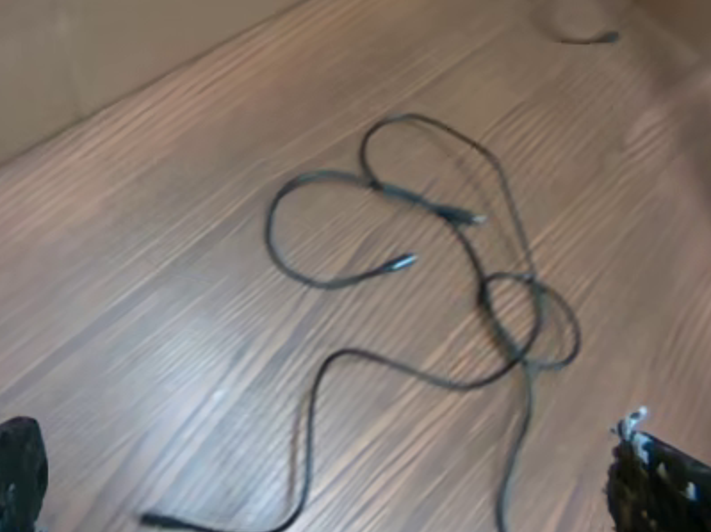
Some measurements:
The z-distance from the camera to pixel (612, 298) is 0.612 m.
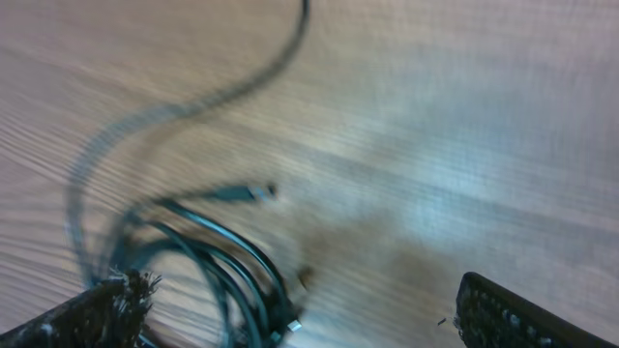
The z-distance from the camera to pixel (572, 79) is 0.172 m.
